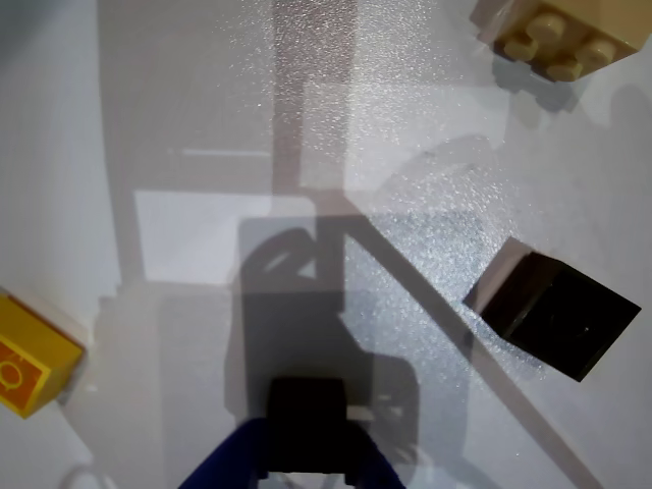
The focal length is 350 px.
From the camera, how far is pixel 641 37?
42 millimetres
